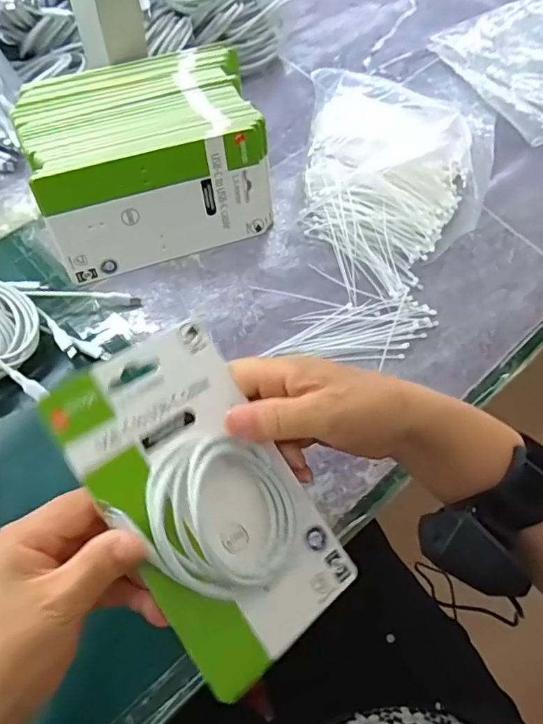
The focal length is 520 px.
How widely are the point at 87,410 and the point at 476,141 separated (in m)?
0.489

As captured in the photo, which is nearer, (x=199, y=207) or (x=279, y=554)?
(x=279, y=554)

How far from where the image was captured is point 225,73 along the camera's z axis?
0.452 metres

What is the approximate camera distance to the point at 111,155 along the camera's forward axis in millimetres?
415

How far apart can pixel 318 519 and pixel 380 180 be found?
0.330m

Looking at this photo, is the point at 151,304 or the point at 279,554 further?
the point at 151,304

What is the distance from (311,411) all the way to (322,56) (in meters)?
0.502

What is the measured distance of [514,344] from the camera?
0.454 meters

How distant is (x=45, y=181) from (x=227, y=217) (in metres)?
0.152

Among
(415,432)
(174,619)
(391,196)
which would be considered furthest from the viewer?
(391,196)

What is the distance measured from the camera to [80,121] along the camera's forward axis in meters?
0.426

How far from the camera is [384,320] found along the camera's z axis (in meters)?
0.458

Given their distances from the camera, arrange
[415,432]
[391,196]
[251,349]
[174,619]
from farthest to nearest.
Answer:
[391,196] → [251,349] → [415,432] → [174,619]

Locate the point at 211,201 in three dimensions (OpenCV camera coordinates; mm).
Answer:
(-53, -140, 459)

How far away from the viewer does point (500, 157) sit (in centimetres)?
54.1

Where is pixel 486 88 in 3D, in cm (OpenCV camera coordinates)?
(24.0, -30.6, 58.6)

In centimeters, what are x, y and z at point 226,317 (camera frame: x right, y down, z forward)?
(-3.9, -3.9, 45.5)

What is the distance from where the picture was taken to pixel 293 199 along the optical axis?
0.517 meters

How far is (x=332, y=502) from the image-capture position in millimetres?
397

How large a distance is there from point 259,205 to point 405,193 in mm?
139

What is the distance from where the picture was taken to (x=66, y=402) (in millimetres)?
267

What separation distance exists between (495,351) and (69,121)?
404mm

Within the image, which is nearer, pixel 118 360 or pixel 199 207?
pixel 118 360
